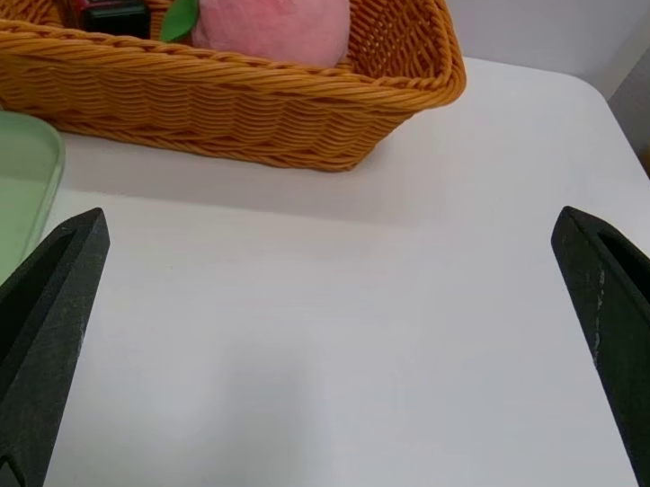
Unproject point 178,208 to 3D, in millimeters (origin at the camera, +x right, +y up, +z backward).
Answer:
(-86, 21, -338)

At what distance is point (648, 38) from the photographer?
0.530 m

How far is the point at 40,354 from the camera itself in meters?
0.083

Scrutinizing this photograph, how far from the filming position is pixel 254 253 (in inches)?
12.92

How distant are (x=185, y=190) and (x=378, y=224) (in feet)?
0.395

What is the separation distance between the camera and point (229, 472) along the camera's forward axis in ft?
0.793

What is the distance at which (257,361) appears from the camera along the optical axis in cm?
28.2

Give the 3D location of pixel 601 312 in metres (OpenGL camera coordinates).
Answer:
(0.051, -0.013, -0.112)

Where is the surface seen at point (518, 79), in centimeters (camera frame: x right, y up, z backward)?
(16.6, 14.2, -52.5)

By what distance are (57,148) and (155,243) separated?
84mm

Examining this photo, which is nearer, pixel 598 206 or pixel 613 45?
pixel 598 206

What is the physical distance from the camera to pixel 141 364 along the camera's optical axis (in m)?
0.265

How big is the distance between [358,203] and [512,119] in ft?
0.599

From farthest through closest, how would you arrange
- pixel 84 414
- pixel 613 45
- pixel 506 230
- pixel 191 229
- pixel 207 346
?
pixel 613 45 → pixel 506 230 → pixel 191 229 → pixel 207 346 → pixel 84 414

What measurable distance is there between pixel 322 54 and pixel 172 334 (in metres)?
0.190

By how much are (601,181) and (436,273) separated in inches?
7.17

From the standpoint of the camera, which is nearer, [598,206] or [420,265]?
[420,265]

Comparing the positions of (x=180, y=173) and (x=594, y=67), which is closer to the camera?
(x=180, y=173)

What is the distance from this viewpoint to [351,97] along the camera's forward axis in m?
0.299

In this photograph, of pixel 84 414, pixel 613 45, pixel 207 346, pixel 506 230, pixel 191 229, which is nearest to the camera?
pixel 84 414

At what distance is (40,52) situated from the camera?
267 mm

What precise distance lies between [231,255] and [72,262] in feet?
0.737

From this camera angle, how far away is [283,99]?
0.308 metres
